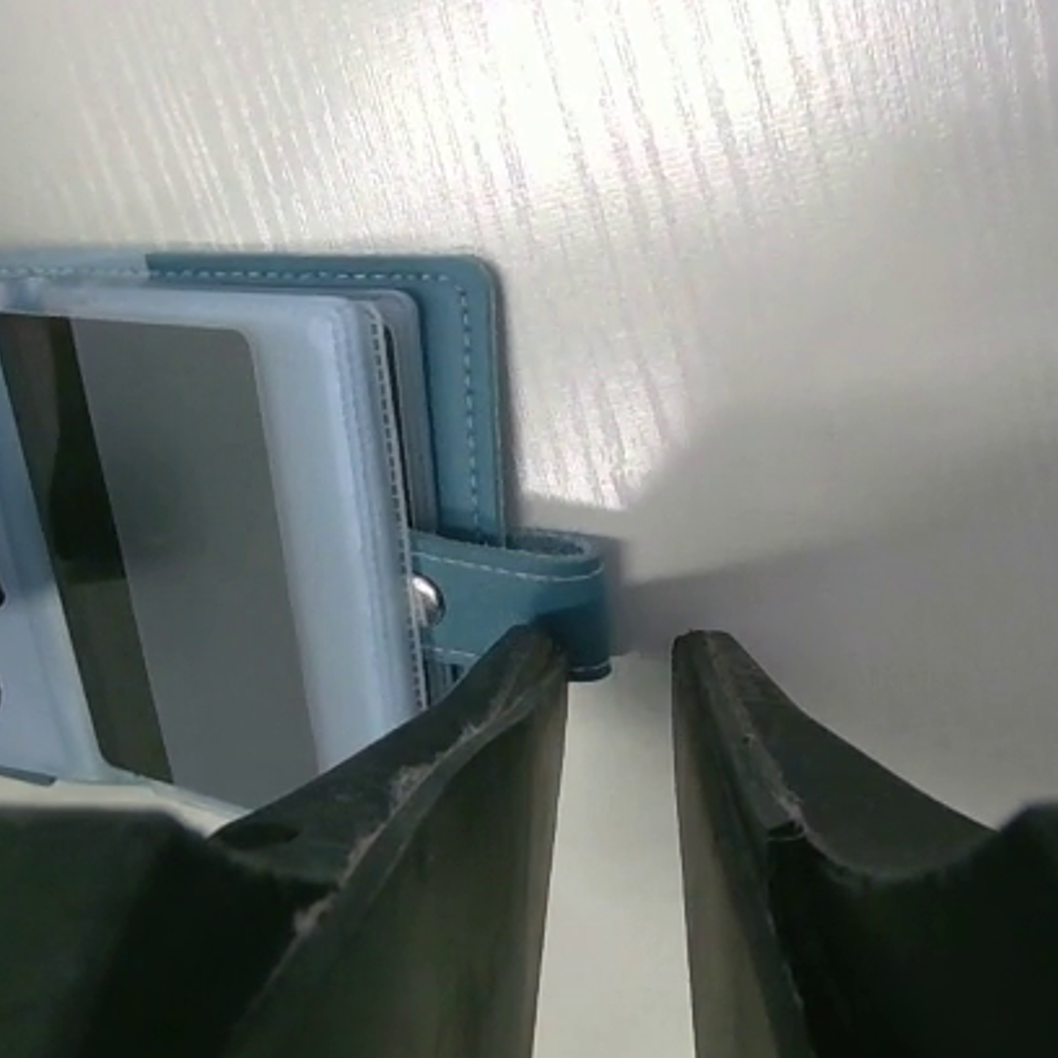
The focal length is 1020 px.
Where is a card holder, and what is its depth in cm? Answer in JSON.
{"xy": [361, 356], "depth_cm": 13.6}
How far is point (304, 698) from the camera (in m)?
0.164
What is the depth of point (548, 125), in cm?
13.3
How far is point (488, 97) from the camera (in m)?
0.135
